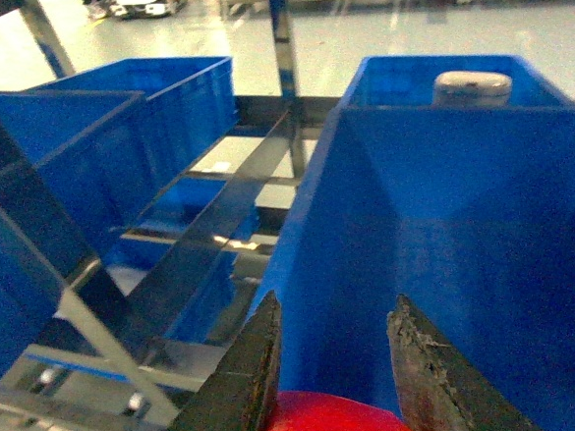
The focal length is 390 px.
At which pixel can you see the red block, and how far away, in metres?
(337, 419), 0.076 metres

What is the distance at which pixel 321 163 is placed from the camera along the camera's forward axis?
1.327ft

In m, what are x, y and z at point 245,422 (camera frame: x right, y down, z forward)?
(-0.007, 0.034, 0.063)

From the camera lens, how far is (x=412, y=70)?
882 mm

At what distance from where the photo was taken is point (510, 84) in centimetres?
70.2

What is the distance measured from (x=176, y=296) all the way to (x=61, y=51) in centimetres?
92.3

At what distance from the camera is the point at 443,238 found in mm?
548

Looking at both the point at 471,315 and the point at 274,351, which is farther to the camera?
the point at 471,315

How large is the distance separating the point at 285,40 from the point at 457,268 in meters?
0.64

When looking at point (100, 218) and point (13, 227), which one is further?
point (100, 218)

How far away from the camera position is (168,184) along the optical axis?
0.76 m

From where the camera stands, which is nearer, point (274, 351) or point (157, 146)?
point (274, 351)

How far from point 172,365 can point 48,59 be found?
3.286 ft

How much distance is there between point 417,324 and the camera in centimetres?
8.3

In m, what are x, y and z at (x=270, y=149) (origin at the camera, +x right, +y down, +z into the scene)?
(-0.036, -0.142, 0.848)

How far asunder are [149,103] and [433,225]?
50.5cm

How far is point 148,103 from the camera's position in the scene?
0.67m

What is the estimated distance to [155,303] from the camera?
0.47 meters
